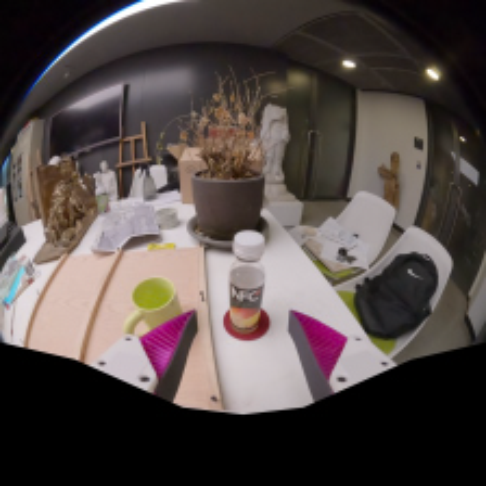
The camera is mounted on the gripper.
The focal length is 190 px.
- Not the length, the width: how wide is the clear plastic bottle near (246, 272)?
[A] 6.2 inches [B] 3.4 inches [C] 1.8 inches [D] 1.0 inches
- C
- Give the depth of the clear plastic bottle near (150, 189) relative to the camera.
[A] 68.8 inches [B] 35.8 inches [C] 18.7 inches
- B
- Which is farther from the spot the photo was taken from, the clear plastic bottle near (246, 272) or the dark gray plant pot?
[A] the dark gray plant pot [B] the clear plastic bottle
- A
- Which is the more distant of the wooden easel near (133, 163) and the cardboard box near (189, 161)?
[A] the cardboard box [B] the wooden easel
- B
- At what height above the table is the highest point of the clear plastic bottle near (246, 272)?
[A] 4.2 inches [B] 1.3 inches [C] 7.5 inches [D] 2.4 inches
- C
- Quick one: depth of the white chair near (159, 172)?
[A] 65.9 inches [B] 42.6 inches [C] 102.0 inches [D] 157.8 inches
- A
